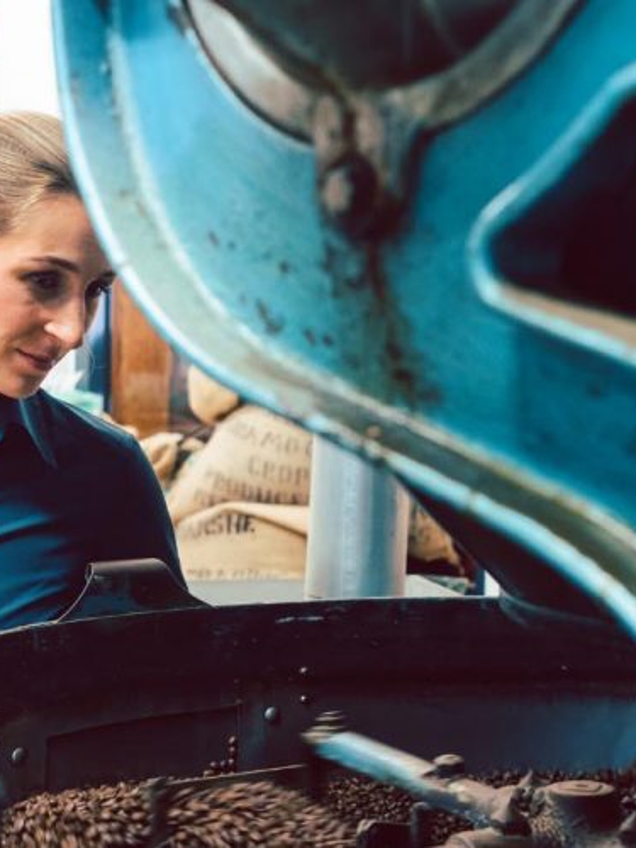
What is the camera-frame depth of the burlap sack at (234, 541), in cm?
343.4
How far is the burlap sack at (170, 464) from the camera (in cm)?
380.9
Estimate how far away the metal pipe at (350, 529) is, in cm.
225.6
